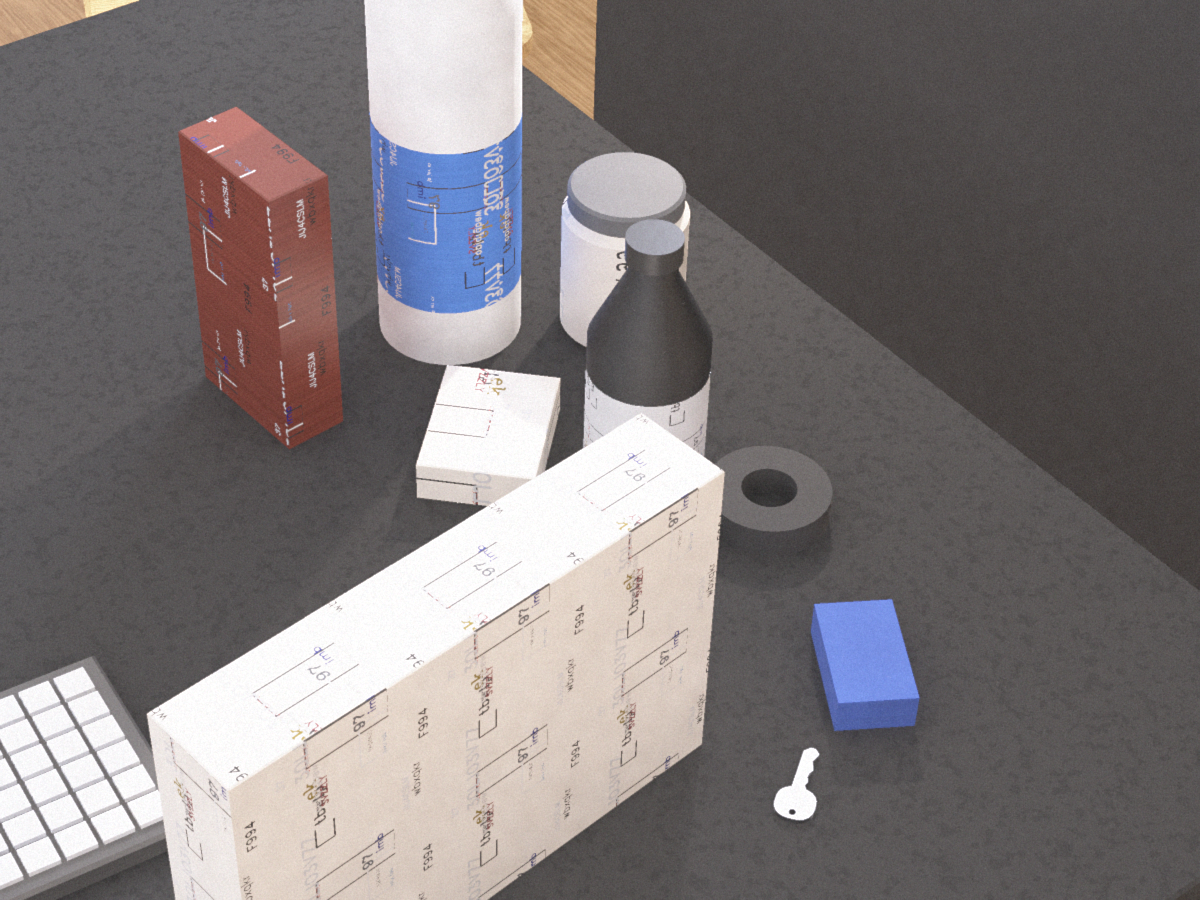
1. Is the gap between the camera and the box at pixel (487,435) smaller than 210 cm?
Yes
2. How distant is the block at pixel (864,665) from the key at pixel (798,793)?
8 cm
3. What's the length of the vector from pixel (318,675) to the box at pixel (487,435)?
38 cm
4. Now determine: the key at pixel (798,793) or pixel (412,253), which is farther from the camera?
Pixel (412,253)
5. How far is pixel (507,680) located from pixel (501,879)?
14 cm
6. What is the distance between the camera and the block at pixel (864,665)?
122 cm
